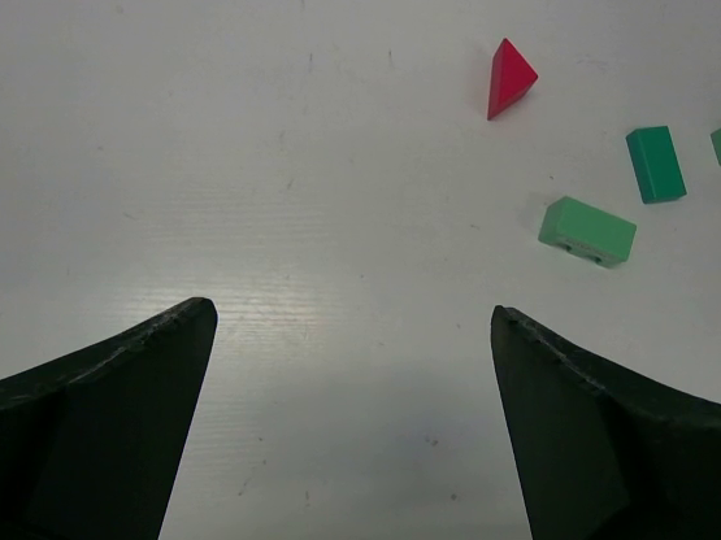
Depth to the green rectangular block @ (594, 235), please.
[A] 367mm
[B] 169mm
[C] 797mm
A
What's the span of the green rectangular block @ (594, 235) along its longest direction?
[A] 284mm
[B] 600mm
[C] 135mm
[D] 64mm
D
Width across the green rectangular block @ (594, 235), please.
[A] 37mm
[B] 53mm
[C] 76mm
[D] 25mm
A
